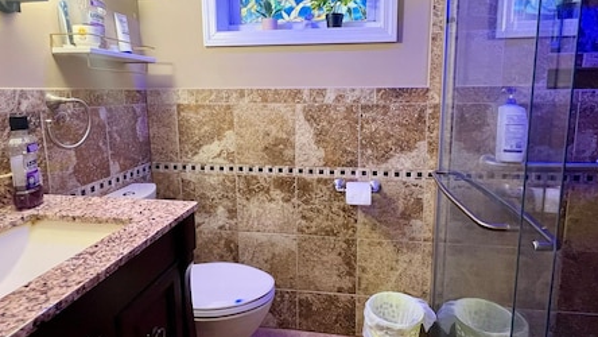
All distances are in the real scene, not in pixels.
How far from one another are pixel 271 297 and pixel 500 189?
0.93 meters

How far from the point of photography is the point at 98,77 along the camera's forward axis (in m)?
1.50

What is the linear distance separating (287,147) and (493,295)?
102 cm

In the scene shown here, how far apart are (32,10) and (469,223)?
172 cm

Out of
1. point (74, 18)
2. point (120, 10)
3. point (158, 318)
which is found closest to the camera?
point (158, 318)

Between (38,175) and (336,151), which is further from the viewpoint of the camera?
(336,151)

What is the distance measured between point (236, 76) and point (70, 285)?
1.25m

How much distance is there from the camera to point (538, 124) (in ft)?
3.44

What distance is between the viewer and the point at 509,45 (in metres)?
1.19

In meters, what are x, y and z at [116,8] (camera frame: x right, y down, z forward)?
(-0.81, -0.71, 1.58)

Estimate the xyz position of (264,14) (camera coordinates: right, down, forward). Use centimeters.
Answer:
(-18, -79, 182)

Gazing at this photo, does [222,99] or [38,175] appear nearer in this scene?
[38,175]

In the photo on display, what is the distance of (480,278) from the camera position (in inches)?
55.9

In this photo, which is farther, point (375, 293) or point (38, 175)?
point (375, 293)

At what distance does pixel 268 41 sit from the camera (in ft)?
5.43

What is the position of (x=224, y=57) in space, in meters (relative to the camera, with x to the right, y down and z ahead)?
(-0.36, -0.53, 1.72)

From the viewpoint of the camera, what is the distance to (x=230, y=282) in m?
1.53

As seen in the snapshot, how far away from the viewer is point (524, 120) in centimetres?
114

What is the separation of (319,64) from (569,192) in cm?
118

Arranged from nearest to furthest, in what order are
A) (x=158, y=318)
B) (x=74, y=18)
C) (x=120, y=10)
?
(x=158, y=318), (x=74, y=18), (x=120, y=10)

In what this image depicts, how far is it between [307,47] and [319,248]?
3.17ft

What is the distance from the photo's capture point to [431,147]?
5.44 ft

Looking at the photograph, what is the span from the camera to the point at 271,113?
1728 mm
